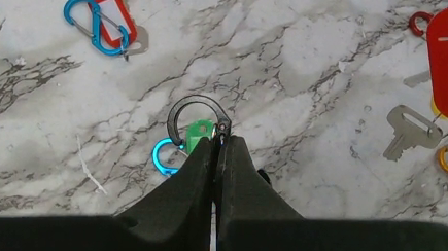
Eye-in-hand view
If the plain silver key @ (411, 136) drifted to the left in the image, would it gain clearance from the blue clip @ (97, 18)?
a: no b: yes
a
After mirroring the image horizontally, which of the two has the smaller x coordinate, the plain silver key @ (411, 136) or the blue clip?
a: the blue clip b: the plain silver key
b
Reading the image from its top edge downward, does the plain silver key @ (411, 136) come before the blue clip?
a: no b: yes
a
